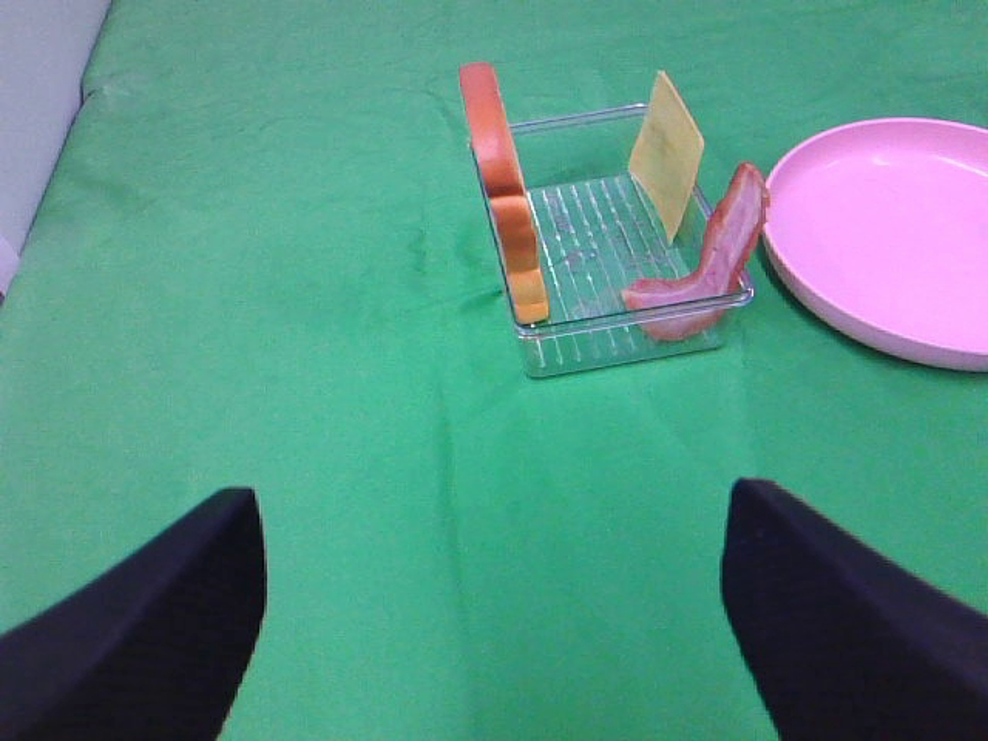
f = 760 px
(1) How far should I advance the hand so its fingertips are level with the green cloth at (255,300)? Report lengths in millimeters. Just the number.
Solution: 382
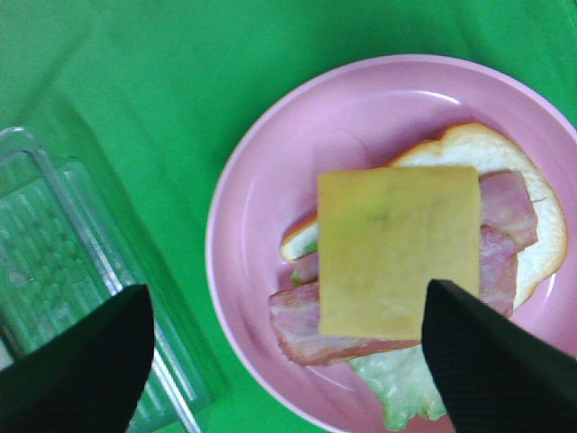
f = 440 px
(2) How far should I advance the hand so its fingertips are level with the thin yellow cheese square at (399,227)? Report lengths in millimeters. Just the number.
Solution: 100
